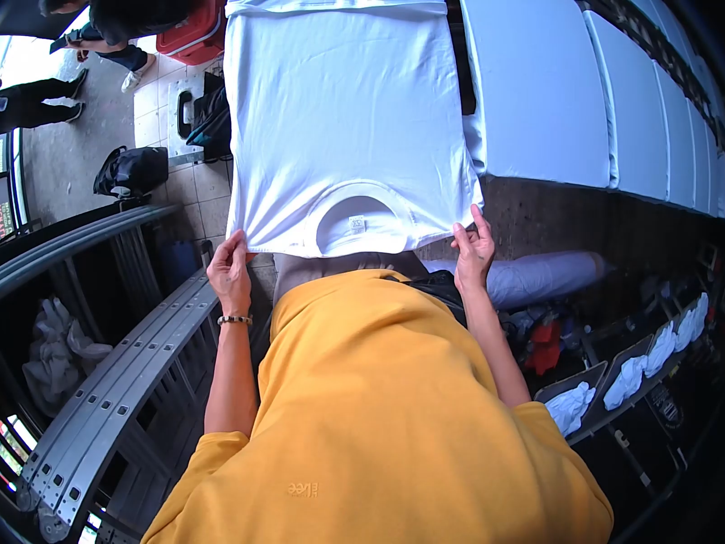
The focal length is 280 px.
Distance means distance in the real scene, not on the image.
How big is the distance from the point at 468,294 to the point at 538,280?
3.831 feet

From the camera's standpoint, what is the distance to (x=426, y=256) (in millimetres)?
1372

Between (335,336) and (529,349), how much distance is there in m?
1.534

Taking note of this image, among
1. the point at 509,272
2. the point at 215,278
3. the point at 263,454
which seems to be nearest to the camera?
the point at 263,454

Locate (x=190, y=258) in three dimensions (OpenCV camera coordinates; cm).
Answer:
(-97.0, -7.9, 136.1)

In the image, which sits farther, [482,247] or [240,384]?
[482,247]

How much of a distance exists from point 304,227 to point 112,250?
46.22 inches

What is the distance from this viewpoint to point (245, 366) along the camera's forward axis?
39.8 centimetres

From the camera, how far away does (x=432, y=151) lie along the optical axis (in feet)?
1.449

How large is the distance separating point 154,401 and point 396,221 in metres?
1.071

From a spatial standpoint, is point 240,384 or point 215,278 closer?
point 240,384

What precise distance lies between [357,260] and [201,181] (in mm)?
1217

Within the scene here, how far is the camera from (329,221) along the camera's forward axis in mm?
475

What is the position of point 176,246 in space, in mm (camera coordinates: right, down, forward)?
(-1060, -148, 1327)

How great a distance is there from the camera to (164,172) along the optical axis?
116.8cm

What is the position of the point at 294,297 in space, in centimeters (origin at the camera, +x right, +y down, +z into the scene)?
(-11.9, 4.5, 47.4)

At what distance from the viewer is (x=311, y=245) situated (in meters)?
0.459

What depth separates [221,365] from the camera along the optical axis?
1.261 feet

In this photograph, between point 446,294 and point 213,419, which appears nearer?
point 213,419

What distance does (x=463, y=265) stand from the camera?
1.490ft

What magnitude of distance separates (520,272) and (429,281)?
108.5 centimetres

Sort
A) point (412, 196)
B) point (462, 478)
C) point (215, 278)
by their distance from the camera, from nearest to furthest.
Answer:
point (462, 478) → point (215, 278) → point (412, 196)

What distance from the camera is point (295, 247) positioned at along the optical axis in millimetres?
463
